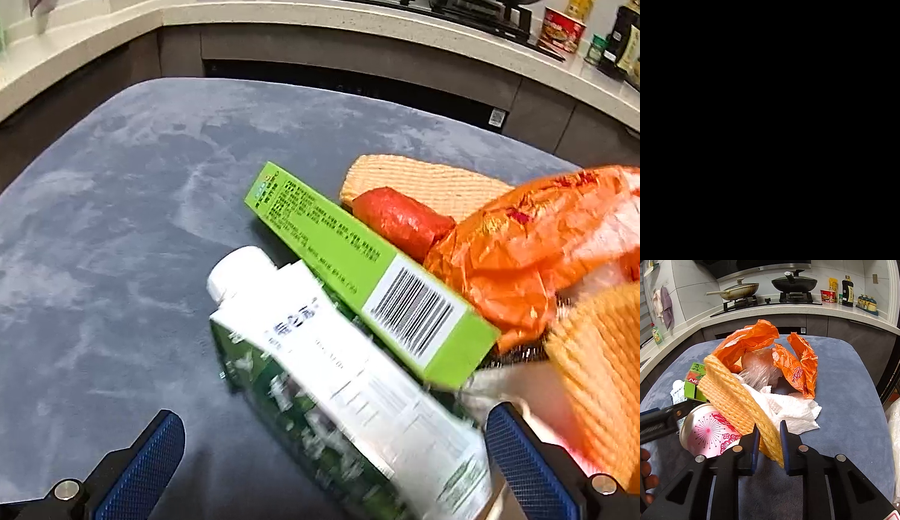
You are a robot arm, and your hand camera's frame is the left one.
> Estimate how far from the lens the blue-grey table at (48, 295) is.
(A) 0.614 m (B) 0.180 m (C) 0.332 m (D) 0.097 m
B
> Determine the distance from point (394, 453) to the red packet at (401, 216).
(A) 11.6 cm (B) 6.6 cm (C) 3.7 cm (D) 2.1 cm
A
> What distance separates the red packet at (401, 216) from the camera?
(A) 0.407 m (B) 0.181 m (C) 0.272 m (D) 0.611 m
B
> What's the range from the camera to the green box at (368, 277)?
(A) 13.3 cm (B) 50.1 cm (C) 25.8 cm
A
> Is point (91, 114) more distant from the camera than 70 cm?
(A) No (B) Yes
A
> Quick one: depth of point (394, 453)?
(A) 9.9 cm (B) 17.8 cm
A
